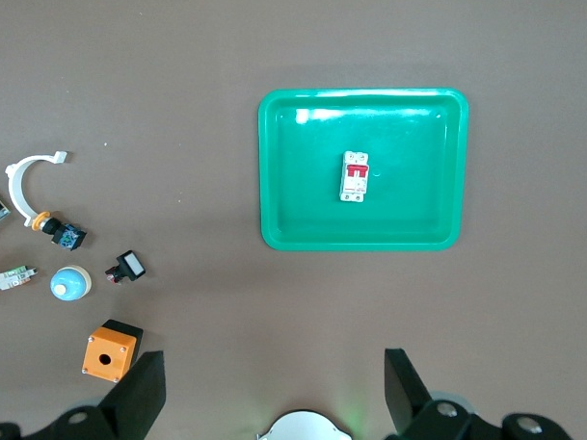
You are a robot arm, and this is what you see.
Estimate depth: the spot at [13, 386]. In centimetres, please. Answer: 75.1
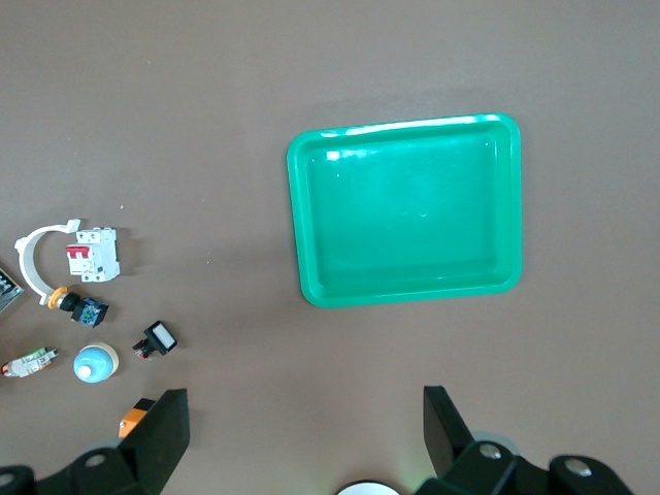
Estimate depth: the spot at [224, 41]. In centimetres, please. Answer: 57.1
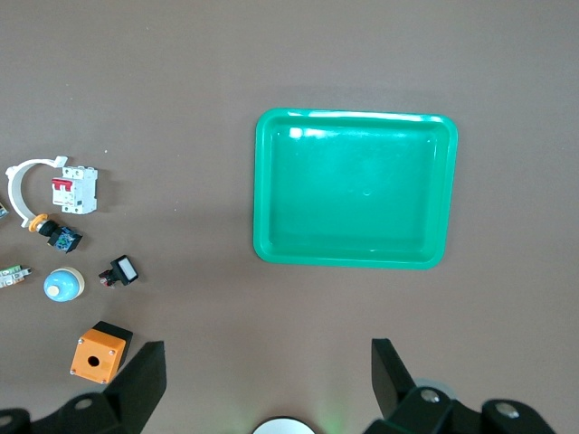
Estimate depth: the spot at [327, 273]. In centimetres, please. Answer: 64.5
